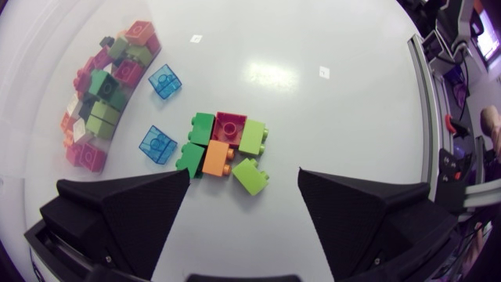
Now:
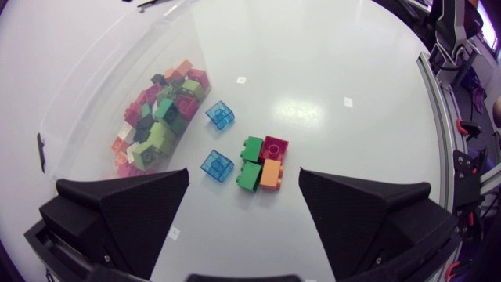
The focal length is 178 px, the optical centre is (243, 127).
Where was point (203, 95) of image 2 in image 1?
[149, 59]
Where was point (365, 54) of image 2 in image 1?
[349, 22]
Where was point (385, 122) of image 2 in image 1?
[366, 101]
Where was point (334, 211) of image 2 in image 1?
on the gripper
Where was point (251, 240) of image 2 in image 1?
[200, 233]
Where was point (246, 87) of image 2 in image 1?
[201, 47]
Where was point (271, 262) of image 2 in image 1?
[223, 257]
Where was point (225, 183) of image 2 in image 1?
[168, 165]
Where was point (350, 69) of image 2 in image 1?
[329, 35]
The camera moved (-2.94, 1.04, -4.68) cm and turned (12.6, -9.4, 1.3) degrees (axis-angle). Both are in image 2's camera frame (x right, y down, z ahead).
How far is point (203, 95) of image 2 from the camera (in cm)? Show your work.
Same point in image 1: (149, 59)
Lens distortion: too large to triangulate
Depth ≈ 30.5 cm
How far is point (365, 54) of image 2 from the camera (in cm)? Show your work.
Same point in image 1: (349, 22)
Lens distortion: too large to triangulate
Depth ≈ 30.6 cm
